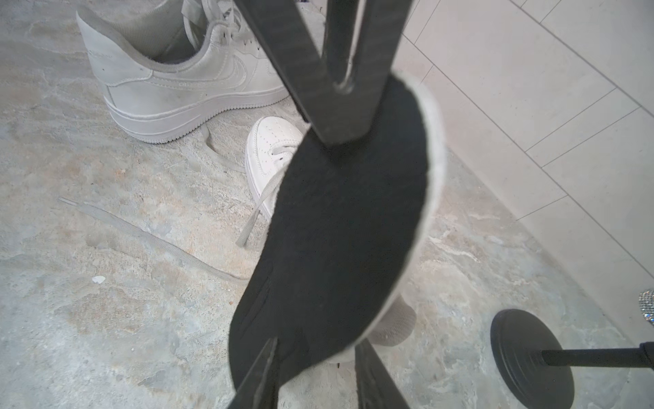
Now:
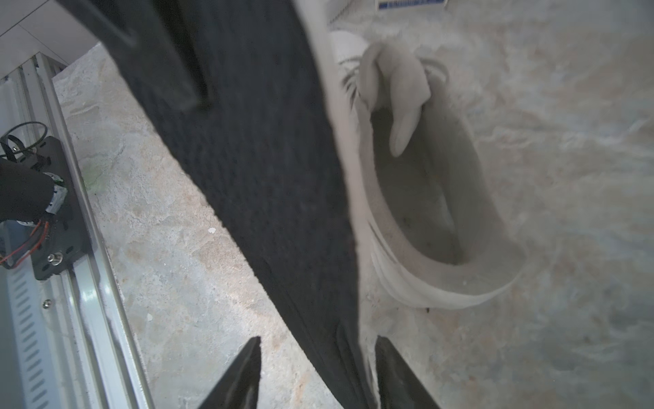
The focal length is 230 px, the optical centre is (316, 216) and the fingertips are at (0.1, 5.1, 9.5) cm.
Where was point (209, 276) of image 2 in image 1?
[81, 344]
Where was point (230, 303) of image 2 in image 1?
[112, 380]
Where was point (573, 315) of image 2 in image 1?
[427, 359]
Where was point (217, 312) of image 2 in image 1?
[87, 396]
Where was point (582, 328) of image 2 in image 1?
[432, 369]
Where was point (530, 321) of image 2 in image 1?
[405, 367]
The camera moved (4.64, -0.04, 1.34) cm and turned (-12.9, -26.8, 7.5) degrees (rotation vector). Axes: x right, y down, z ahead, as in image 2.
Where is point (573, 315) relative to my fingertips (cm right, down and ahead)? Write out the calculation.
In image 1: (427, 359)
Lens distortion: small
With the camera's turn undone = (427, 359) rotated by (12.9, 26.8, -7.5) degrees = (608, 313)
Parallax in x = 608 - 573 = 35 px
Pixels from centre = 608 - 316 = 292 px
Depth = (focal length · move right - pixels from centre · move ahead) / parallax = (230 · 4.64 - 292 · 1.34) / 35 = (1067.2 - 391.28) / 35 = 675.92 / 35 = 19.3 cm
Right of the camera ≈ 21.7 cm
Down from the camera ≈ 7.8 cm
Offset = (right, down, depth) - fingertips = (21.7, 7.8, 19.3) - (0.1, 5.1, 9.5) = (21.6, 2.7, 9.8) cm
Would closing now pinch that exact spot? no
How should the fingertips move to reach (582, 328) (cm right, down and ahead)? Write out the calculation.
In image 1: (432, 369)
Lens distortion: small
With the camera's turn undone = (432, 369) rotated by (12.9, 26.8, -7.5) degrees = (617, 326)
Parallax in x = 617 - 582 = 35 px
Pixels from centre = 617 - 316 = 301 px
Depth = (focal length · move right - pixels from centre · move ahead) / parallax = (230 · 4.64 - 301 · 1.34) / 35 = (1067.2 - 403.34) / 35 = 663.86 / 35 = 19.0 cm
Right of the camera ≈ 22.2 cm
Down from the camera ≈ 8.6 cm
Offset = (right, down, depth) - fingertips = (22.2, 8.6, 19.0) - (0.1, 5.1, 9.5) = (22.1, 3.5, 9.5) cm
Would closing now pinch that exact spot? no
